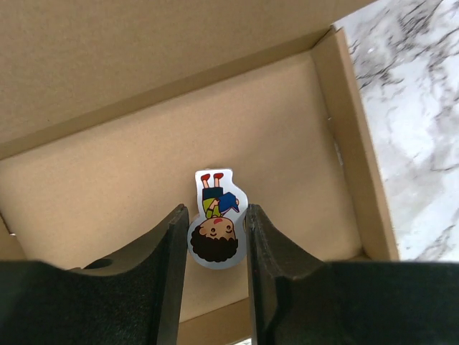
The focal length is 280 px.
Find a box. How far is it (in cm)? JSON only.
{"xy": [241, 85], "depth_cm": 16.7}
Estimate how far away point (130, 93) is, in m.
0.131
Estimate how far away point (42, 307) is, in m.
0.031
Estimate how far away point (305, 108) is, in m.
0.171
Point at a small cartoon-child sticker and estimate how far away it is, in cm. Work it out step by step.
Pixel: (216, 233)
Edges: (215, 269), (220, 169)
Size in pixels = sqrt((220 - 215)**2 + (269 - 169)**2) = 100 px
Actual size ~ 4.8 cm
Depth = focal length * actual size / size in pixels = 280 * 4.8 / 100 = 13.4 cm
